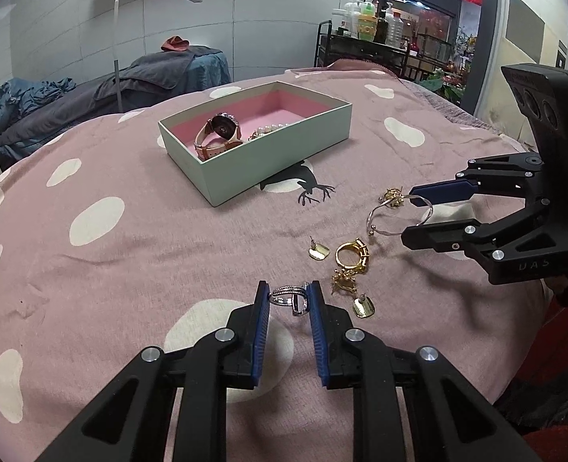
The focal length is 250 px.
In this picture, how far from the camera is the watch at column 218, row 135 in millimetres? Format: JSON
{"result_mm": 301}
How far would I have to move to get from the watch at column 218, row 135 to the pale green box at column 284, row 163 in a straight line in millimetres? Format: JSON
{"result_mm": 118}
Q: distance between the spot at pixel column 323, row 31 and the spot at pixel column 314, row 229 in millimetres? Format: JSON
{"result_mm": 1363}
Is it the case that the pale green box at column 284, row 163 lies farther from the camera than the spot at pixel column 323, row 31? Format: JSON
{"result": false}
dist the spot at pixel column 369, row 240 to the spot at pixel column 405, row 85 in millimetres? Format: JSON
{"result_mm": 586}
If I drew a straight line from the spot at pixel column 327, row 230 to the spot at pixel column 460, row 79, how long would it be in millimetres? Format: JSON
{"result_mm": 4685}
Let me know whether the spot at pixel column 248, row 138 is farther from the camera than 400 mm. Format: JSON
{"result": false}
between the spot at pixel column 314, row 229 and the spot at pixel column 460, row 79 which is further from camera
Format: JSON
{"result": "spot at pixel column 460, row 79"}
